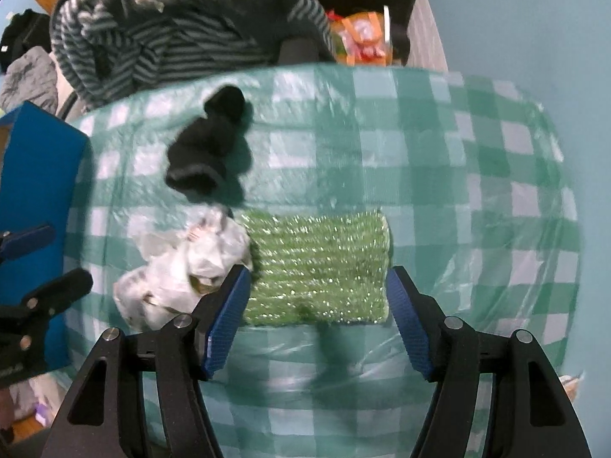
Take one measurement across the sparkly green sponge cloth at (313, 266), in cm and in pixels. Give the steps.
Real span ≈ 7.2 cm
Opposite edges: (312, 216), (315, 323)
Span in the image = √((315 − 312)² + (323 − 216)²) = 107 px
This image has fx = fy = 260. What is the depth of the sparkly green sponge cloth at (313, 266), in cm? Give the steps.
Depth = focal length × real span ÷ span in the image = 260 × 7.2 ÷ 107 = 17.5 cm
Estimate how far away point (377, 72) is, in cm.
20.5
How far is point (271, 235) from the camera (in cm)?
17.6
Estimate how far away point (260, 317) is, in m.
0.166
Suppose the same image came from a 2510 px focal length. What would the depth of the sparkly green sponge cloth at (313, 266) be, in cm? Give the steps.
Depth = focal length × real span ÷ span in the image = 2510 × 7.2 ÷ 107 = 168.9 cm
